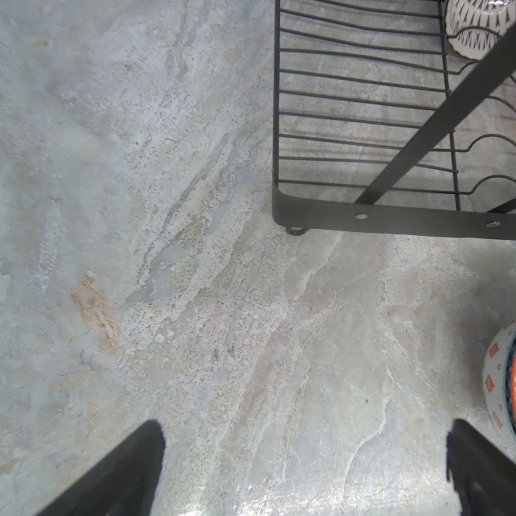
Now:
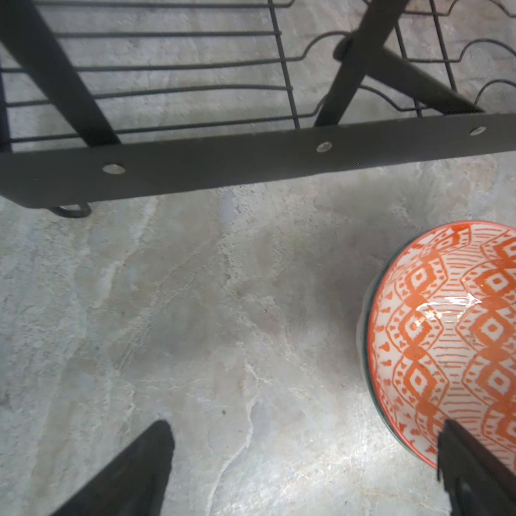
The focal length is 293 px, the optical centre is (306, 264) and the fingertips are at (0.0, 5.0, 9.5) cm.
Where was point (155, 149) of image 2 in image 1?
[396, 210]
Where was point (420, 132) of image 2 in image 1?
out of view
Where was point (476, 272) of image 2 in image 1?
out of view
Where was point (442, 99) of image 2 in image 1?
out of view
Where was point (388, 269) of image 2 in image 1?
out of view
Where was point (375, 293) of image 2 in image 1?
out of view
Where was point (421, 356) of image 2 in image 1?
out of view
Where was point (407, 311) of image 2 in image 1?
out of view
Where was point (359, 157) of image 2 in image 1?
[511, 235]
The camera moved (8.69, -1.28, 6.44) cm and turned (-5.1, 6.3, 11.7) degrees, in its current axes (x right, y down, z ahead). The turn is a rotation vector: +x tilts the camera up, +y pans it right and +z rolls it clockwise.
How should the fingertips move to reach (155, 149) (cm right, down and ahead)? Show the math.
In image 1: (396, 210)
Lens distortion: small
With the camera's turn undone = (396, 210) rotated by (5.1, -6.3, -11.7) degrees = (348, 170)
Shift in x = 348 − 155 = 193 px
Pixels from centre = 348 − 306 = 42 px
Depth = (focal length × move right − pixels from centre × move ahead) / shift = (293 × 8.69 − 42 × 6.44) / 193 = (2546.17 − 270.48) / 193 = 2275.69 / 193 = 11.8 cm
Right of the camera ≈ -6.1 cm
Down from the camera ≈ -4.4 cm
Offset = (right, down, depth) − fingertips = (-6.1, -4.4, 11.8) − (0.0, 5.0, 9.5) = (-6.1, -9.4, 2.3) cm
Would closing now pinch that exact spot? no
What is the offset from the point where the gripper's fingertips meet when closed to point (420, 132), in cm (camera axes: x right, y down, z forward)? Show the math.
In image 1: out of view, so can't triangulate
Depth by eye ≈ 15.4 cm
Right of the camera ≈ 6.0 cm
Down from the camera ≈ -6.5 cm
Offset = (right, down, depth) − fingertips = (6.0, -6.5, 15.4) − (0.0, 5.0, 9.5) = (6.0, -11.5, 5.9) cm
Would closing now pinch that exact spot? no
